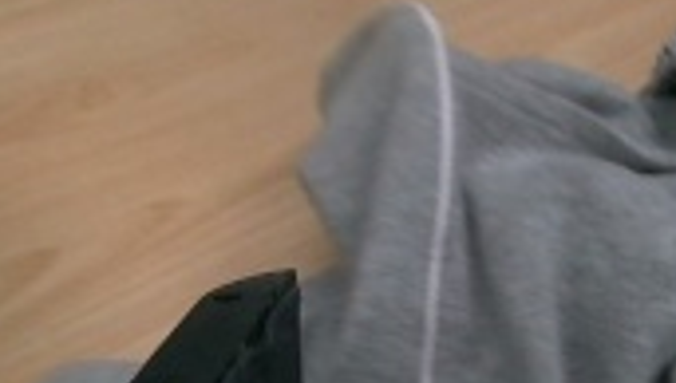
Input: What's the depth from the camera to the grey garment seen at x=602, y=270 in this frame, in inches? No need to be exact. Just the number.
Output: 6
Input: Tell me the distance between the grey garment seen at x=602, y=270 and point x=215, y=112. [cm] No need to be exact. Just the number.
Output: 16
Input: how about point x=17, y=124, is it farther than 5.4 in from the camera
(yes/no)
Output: yes
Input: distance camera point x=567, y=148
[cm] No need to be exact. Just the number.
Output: 20
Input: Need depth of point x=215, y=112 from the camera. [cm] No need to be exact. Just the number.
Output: 29
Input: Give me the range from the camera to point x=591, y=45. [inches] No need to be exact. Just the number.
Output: 13
